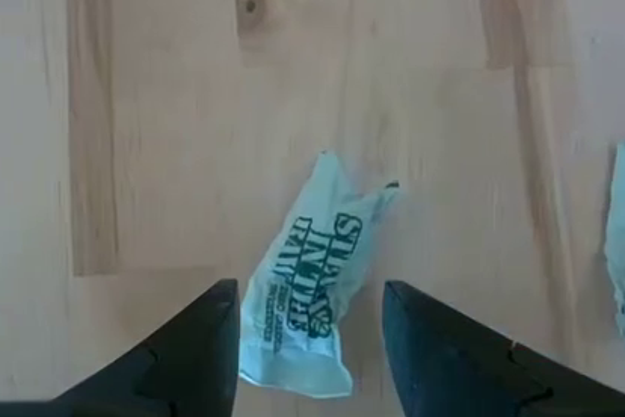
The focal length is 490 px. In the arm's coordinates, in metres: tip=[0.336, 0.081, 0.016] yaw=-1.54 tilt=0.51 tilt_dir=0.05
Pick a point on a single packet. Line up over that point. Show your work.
Single packet: at (302, 295)
Going straight down, the gripper lands at: (313, 301)
Error right in the image ≈ -0.003 m
Error up in the image ≈ 0.001 m
Image right, in the arm's axes = (cos(yaw), sin(yaw)) = (cos(-1.54), sin(-1.54)) = (0.031, -1.000)
Image up, in the arm's axes = (-sin(yaw), cos(yaw)) = (1.000, 0.031)
Move = error right × image right + error up × image up = -0.003 × (0.031, -1.000) + 0.001 × (1.000, 0.031) = (0.001, 0.003) m
Goal = tip + move = (0.336, 0.081) + (0.001, 0.003) = (0.337, 0.084) m
Distance to move = √(0.001² + 0.003²) = 0.003 m
Lined up to begin with (within 0.02 m)? 0.003 < 0.02, so yes
